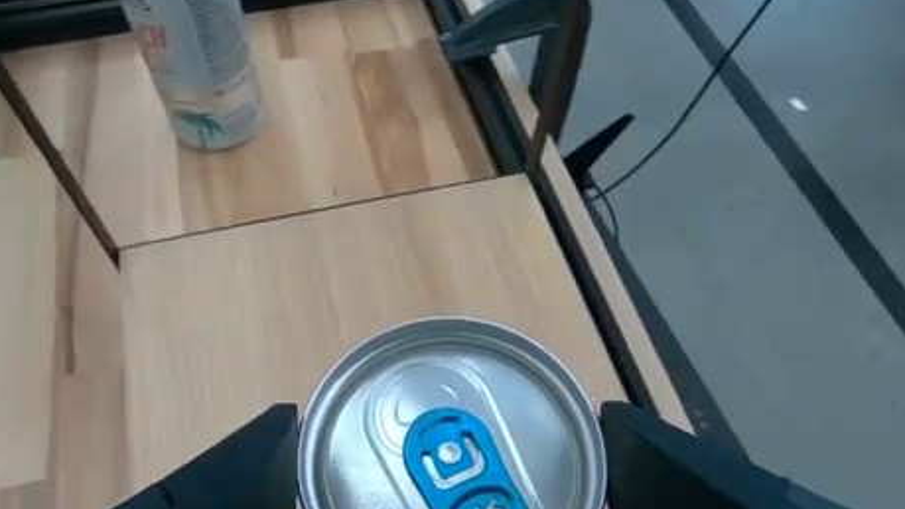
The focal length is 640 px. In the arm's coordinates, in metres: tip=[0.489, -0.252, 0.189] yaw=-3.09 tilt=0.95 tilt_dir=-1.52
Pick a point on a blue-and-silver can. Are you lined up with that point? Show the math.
Blue-and-silver can: pixel (452, 480)
Going straight down, the gripper lands at: (459, 427)
Offset right in the image ≈ -0.001 m
Offset up in the image ≈ -0.009 m
Image right, in the arm's axes = (cos(yaw), sin(yaw)) = (cos(-3.09), sin(-3.09)) = (-0.999, -0.052)
Image up, in the arm's axes = (-sin(yaw), cos(yaw)) = (0.052, -0.999)
Move = offset right × image right + offset up × image up = -0.001 × (-0.999, -0.052) + (-0.009) × (0.052, -0.999) = (0.001, 0.009) m
Goal = tip + move = (0.489, -0.252) + (0.001, 0.009) = (0.490, -0.243) m
Length of the move = √(0.001² + 0.009²) = 0.009 m
Lined up (within 0.02 m)? 0.009 < 0.02, so yes
